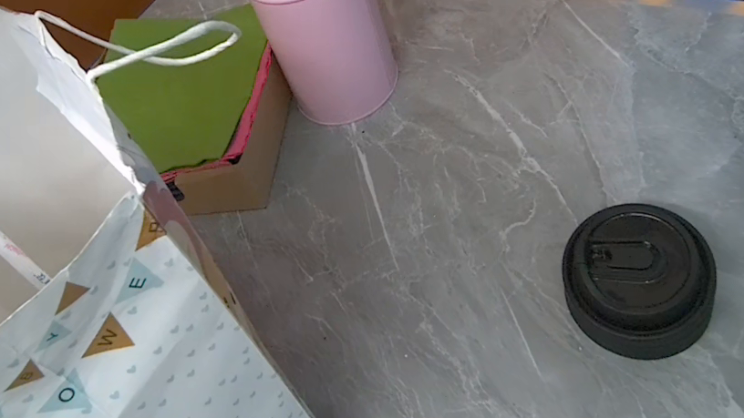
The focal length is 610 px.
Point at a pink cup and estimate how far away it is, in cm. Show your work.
Location: (319, 11)
Edge pixels: (276, 57), (381, 17)
Size in pixels = √((381 - 276)² + (57 - 17)²) = 112 px
Real size ≈ 9.7 cm
Depth = focal length · real size / size in pixels = 610 · 9.7 / 112 = 52.8 cm
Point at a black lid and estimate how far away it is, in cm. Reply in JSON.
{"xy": [641, 273], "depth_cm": 37.2}
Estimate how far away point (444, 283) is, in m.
0.452
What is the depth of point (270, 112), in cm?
56.3
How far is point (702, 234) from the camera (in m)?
0.422
